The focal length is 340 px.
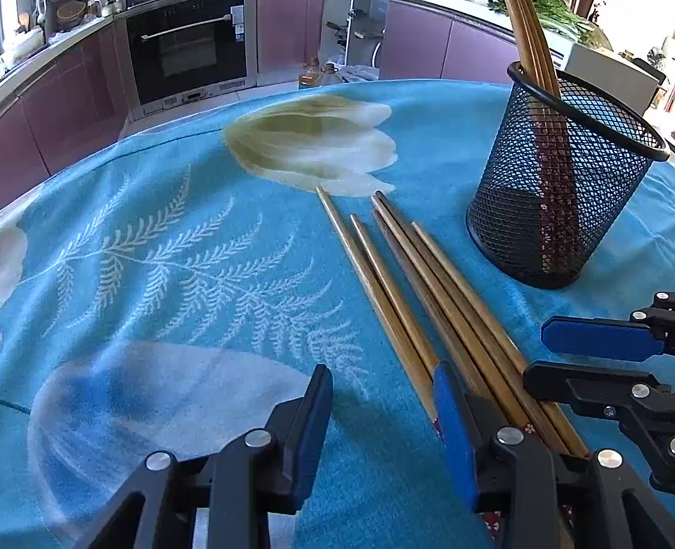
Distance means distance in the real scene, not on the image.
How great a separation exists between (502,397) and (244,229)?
0.147m

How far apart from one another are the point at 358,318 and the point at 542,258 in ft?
0.315

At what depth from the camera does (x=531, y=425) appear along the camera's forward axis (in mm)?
108

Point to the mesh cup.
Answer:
(561, 205)

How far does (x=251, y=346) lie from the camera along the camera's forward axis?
13.6cm

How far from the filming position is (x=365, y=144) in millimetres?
231

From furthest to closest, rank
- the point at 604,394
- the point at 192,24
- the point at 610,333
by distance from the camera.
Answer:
1. the point at 192,24
2. the point at 610,333
3. the point at 604,394

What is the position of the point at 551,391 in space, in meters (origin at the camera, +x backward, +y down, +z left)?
(-0.105, 0.044, -0.080)

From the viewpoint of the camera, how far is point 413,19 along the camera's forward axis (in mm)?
931

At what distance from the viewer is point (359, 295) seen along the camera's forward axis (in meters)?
0.152

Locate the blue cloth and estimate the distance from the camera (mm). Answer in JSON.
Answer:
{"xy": [155, 271], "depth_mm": 157}

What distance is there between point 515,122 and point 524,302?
8.7 centimetres

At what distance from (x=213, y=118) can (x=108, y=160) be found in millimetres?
86

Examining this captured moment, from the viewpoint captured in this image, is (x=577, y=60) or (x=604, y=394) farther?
(x=577, y=60)

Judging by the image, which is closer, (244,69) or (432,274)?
(432,274)

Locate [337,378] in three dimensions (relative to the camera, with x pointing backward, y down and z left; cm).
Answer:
(-12.8, 4.0, 0.1)

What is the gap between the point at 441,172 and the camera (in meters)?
0.215

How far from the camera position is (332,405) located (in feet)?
0.397

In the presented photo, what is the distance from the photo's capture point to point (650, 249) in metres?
0.181
